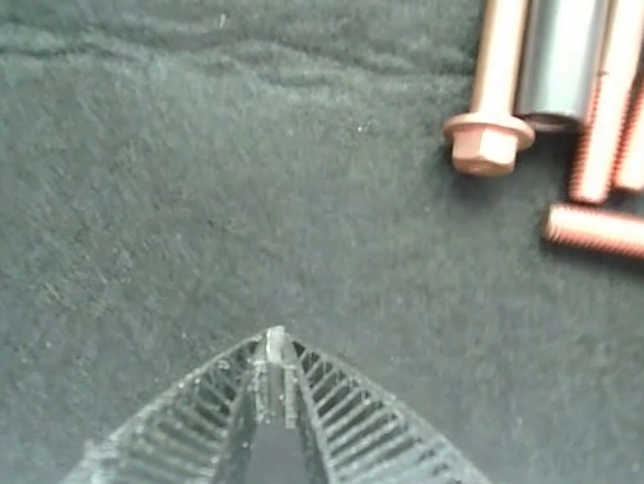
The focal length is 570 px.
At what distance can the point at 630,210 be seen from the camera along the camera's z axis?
0.146 meters

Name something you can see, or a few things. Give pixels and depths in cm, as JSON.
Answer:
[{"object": "bolts", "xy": [497, 64], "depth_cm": 14.2}]

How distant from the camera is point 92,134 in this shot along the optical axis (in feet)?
0.545

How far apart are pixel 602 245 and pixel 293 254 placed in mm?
79

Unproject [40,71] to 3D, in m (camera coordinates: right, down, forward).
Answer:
(-0.082, -0.049, 0.171)

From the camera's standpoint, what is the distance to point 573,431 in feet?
0.463

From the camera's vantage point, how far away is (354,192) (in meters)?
0.154

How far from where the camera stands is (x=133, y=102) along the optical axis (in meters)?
0.166

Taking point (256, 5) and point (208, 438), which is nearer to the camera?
point (208, 438)

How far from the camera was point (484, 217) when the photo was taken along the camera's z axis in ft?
0.492

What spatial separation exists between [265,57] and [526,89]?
71 millimetres

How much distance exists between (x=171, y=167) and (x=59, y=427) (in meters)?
0.077

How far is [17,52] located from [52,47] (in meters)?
0.011

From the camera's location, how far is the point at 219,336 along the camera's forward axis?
0.154 m

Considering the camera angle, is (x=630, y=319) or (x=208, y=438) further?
(x=630, y=319)

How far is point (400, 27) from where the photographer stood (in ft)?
0.518

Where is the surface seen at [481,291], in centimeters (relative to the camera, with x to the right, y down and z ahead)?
(4.2, 1.3, 14.8)

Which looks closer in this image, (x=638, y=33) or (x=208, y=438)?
(x=208, y=438)
